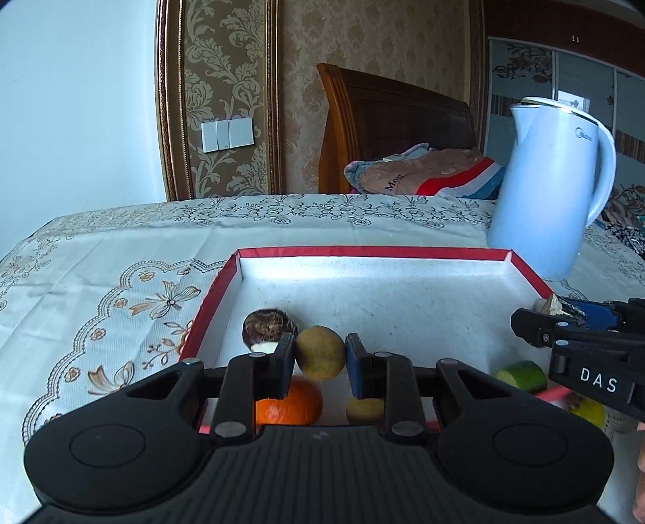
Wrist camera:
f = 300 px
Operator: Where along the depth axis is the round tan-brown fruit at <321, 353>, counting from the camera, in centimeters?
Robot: The round tan-brown fruit at <321, 353> sits about 14 cm away.
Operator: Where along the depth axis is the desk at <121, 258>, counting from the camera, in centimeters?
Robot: The desk at <121, 258> sits about 35 cm away.
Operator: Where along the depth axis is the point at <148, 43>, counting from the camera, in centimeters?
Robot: The point at <148, 43> sits about 53 cm away.
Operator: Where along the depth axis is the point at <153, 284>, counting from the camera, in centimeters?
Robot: The point at <153, 284> sits about 30 cm away.
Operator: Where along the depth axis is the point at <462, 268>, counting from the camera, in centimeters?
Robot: The point at <462, 268> sits about 31 cm away.
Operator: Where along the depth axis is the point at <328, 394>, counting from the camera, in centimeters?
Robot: The point at <328, 394> sits about 19 cm away.
